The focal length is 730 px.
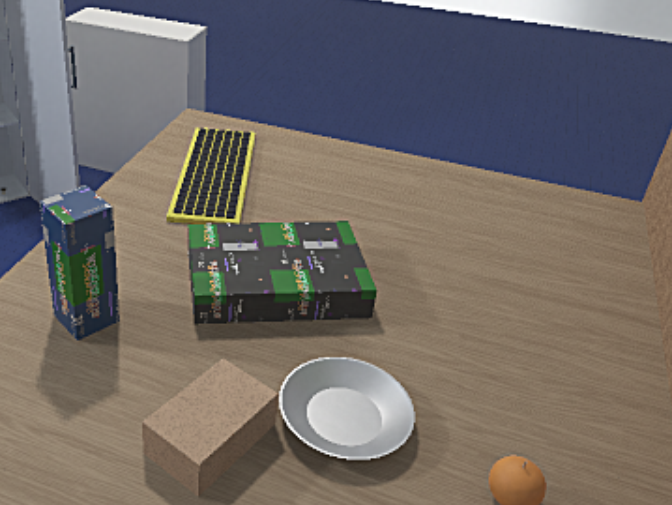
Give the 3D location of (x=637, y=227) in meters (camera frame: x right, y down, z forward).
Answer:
(0.540, -0.048, 1.445)

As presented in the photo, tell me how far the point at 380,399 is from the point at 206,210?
0.493 m

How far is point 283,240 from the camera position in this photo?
117.6cm

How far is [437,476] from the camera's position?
91.4cm

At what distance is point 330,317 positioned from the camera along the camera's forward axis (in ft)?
3.656

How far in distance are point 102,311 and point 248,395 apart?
269 millimetres

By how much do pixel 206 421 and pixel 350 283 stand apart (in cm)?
34.2

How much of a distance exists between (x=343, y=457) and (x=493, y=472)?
16.8cm

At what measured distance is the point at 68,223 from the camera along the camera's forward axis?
35.11 inches

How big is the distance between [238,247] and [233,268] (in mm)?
55

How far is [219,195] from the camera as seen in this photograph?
4.381 feet

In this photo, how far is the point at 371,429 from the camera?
95.2 cm

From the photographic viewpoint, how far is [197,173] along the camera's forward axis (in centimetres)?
139.2

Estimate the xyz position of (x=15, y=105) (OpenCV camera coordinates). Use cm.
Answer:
(-112.2, -51.4, 241.2)

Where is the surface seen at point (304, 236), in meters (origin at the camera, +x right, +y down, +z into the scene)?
(-0.055, -0.026, 1.192)

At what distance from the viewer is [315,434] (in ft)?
3.041

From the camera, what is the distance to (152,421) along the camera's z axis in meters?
0.840
